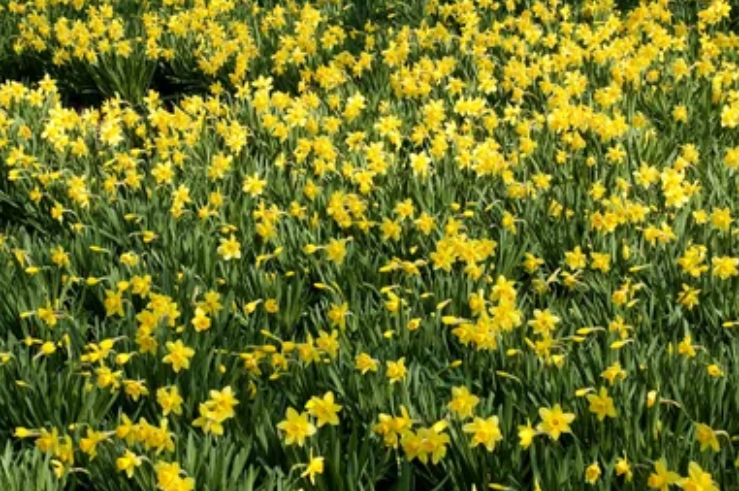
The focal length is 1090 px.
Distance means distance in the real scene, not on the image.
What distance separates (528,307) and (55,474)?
1.44 meters

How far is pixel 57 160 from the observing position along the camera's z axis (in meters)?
4.29

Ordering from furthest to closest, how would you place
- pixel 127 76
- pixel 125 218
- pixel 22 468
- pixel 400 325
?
1. pixel 127 76
2. pixel 125 218
3. pixel 400 325
4. pixel 22 468

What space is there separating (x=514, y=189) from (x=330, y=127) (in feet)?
3.06

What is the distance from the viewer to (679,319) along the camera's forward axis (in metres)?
3.02

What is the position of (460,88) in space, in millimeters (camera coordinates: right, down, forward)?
(402, -696, 4855)

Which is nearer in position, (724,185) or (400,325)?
(400,325)

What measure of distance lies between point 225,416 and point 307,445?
0.20 meters

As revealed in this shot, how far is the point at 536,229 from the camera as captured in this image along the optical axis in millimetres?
3555

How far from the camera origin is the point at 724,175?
3.92m

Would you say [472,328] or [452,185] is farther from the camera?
[452,185]

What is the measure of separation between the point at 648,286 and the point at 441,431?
3.18ft

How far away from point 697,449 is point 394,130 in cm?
212

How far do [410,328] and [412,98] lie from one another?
2168mm

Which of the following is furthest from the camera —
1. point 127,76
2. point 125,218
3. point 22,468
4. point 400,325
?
point 127,76

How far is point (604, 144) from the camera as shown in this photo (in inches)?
168

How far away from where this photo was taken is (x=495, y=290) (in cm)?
289

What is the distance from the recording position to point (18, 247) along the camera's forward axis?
3.54 metres

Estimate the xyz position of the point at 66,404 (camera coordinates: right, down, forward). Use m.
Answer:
(-0.76, 0.40, 2.69)

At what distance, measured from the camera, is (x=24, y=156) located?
4096 millimetres

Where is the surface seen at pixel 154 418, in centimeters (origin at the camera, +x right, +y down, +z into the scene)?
(-55, 44, 273)

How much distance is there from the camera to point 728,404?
8.56 ft
